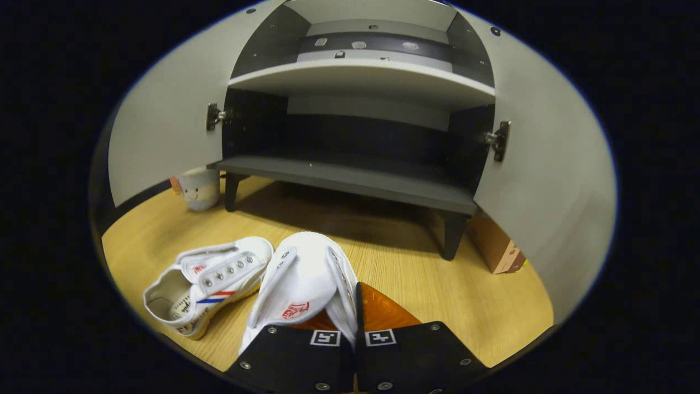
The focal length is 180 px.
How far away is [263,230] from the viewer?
11.96 inches

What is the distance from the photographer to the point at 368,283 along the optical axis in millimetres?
223

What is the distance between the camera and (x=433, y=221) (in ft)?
1.296

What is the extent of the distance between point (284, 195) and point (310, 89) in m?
0.319

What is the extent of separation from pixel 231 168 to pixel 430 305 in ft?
1.368

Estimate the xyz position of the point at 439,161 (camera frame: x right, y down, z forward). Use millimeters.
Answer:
(262, -119, 467)

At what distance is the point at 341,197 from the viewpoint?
1.529 ft

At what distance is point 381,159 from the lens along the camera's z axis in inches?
17.02

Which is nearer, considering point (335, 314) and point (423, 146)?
point (335, 314)

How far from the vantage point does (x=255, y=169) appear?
0.853 ft

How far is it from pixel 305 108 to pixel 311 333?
58.4cm

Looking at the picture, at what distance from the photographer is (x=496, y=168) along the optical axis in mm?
172

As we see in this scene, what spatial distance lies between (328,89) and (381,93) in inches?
4.96

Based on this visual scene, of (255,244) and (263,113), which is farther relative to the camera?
(263,113)

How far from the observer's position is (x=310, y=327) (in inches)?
2.82

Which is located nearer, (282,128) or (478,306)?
(478,306)

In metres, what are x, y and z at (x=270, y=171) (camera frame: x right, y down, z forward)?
(-0.123, -0.045, 0.255)

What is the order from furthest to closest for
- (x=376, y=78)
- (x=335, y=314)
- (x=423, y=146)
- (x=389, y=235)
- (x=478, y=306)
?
(x=423, y=146)
(x=389, y=235)
(x=376, y=78)
(x=478, y=306)
(x=335, y=314)

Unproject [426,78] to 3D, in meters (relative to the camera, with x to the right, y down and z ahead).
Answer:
(0.111, -0.197, 0.186)

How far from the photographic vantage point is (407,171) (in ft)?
1.093

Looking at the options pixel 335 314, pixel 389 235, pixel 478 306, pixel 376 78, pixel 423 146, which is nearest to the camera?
pixel 335 314

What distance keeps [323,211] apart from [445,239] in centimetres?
26.6

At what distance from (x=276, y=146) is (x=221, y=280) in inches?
17.71
